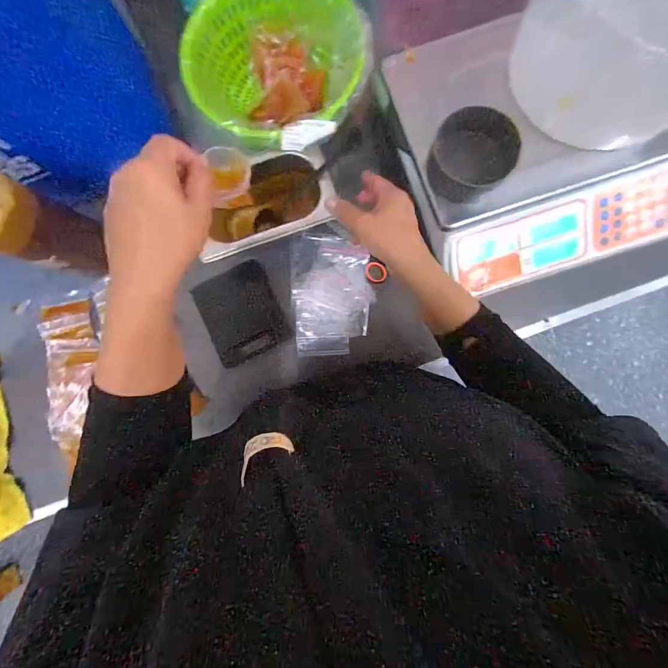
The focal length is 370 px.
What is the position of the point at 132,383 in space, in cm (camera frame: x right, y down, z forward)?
(-14.6, 3.3, 26.9)

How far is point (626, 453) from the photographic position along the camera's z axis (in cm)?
27.8

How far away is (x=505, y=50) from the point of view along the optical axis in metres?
0.39

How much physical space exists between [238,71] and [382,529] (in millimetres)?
606

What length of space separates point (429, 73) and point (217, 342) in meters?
0.45

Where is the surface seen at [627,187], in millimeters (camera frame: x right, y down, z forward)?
(342, -175, 427)

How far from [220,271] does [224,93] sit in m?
0.26

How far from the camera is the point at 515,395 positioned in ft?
1.17

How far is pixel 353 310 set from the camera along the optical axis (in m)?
0.52

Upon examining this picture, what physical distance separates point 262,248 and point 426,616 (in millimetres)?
435

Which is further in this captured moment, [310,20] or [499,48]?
[310,20]

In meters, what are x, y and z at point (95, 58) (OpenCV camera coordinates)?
(-0.294, -0.339, 0.414)

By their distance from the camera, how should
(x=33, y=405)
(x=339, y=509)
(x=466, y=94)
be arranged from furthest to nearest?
1. (x=33, y=405)
2. (x=466, y=94)
3. (x=339, y=509)

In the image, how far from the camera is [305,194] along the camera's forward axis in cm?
49.9

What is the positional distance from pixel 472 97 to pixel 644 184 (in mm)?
228

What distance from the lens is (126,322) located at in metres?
0.25

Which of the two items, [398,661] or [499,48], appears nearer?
[398,661]

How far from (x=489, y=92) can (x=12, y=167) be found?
21.93 inches

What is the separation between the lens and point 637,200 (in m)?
0.44

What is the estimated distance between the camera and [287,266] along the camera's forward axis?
0.53 meters

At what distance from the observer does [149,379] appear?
0.898ft

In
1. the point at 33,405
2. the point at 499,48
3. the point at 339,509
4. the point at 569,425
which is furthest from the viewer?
the point at 33,405

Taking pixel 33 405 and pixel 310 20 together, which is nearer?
pixel 310 20
